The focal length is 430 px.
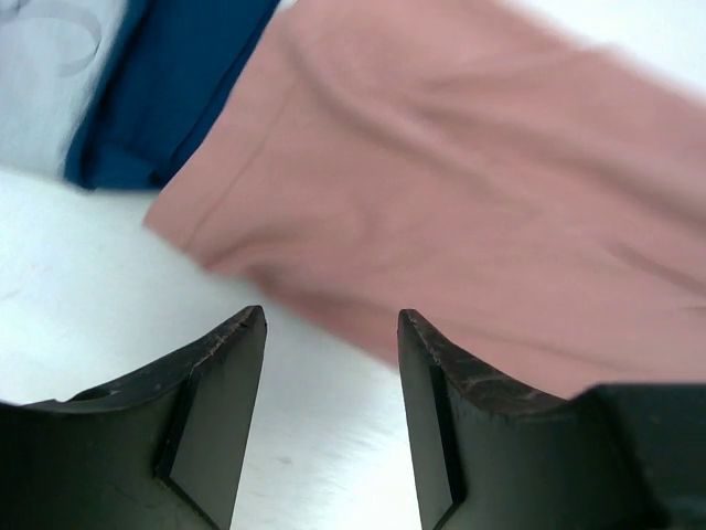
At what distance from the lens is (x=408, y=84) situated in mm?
226

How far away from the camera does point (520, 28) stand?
227 millimetres

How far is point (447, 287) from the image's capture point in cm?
22.4

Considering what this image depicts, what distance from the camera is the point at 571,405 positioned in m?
0.040

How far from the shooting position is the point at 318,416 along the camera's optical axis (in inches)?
8.79

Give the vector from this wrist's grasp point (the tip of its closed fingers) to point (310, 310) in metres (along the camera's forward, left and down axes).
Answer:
(0.075, 0.012, 0.005)

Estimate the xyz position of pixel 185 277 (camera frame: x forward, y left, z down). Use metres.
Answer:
(0.225, 0.083, 0.004)

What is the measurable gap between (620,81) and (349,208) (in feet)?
0.519

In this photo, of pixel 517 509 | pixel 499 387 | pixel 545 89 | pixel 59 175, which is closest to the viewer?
pixel 517 509

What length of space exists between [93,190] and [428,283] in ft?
0.570

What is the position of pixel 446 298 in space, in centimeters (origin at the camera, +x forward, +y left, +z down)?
(22.3, -5.2, 1.5)

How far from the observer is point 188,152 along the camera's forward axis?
0.223 metres

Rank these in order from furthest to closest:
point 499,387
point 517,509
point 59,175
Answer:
point 59,175
point 499,387
point 517,509

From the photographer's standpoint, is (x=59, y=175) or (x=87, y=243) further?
(x=87, y=243)

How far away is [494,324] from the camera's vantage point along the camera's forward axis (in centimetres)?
22.2

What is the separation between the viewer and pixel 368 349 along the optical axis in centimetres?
22.3

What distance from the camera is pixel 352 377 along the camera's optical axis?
0.733 feet

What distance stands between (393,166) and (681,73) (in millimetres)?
160

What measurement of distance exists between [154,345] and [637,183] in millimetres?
265

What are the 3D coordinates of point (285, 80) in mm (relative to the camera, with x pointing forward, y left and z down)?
(227, 31, -99)

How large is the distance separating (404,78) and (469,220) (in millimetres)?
82

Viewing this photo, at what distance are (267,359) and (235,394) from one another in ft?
0.368

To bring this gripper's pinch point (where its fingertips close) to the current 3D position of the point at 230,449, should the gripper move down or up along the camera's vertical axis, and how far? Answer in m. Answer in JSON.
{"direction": "down", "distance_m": 0.029}

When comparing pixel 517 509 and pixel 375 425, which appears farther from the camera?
pixel 375 425

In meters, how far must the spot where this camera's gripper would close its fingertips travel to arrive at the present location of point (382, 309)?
0.078

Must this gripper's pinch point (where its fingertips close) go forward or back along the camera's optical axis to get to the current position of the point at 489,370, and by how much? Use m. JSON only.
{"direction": "back", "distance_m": 0.058}

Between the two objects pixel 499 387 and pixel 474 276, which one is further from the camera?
pixel 474 276
